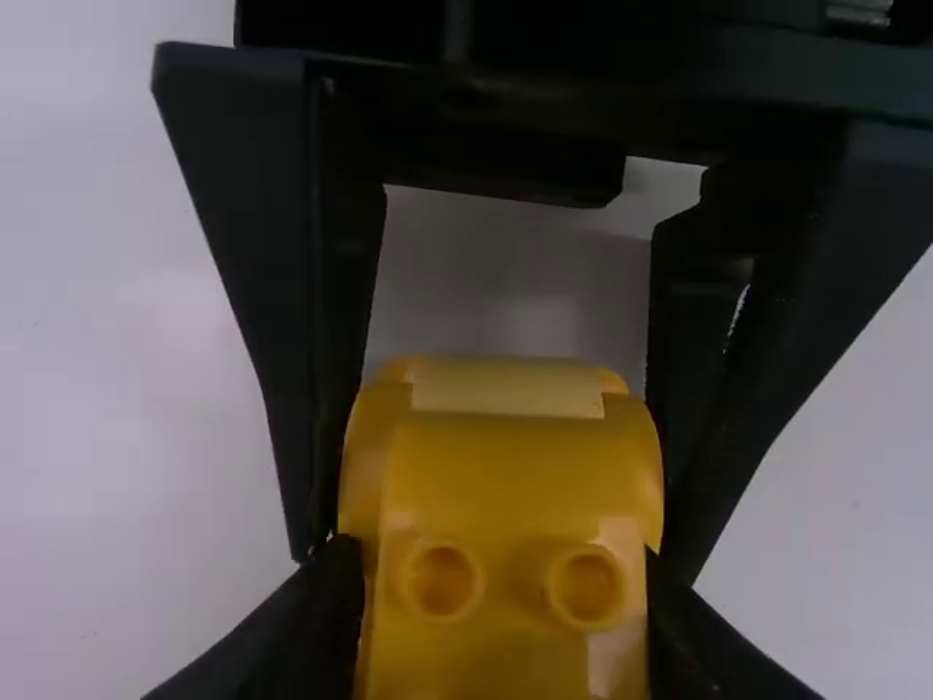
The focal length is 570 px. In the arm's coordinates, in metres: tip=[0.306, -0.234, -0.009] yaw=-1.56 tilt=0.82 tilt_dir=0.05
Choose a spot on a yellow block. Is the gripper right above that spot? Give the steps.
Yellow block: pixel (512, 495)
Spot straight below the gripper: (481, 562)
Error right in the picture: about 0.005 m
Error up in the picture: about 0.007 m
Picture right, in the arm's axes = (cos(yaw), sin(yaw)) = (cos(-1.56), sin(-1.56)) = (0.011, -1.000)
Picture up, in the arm's axes = (-sin(yaw), cos(yaw)) = (1.000, 0.011)
Move = error right * picture right + error up * picture up = 0.005 * (0.011, -1.000) + 0.007 * (1.000, 0.011) = (0.007, -0.005) m
Target = tip + move = (0.306, -0.234) + (0.007, -0.005) = (0.313, -0.239) m
Length of the move = sqrt(0.007^2 + (-0.005)^2) = 0.009 m
Lined up (within 0.02 m)? 0.009 < 0.02, so yes
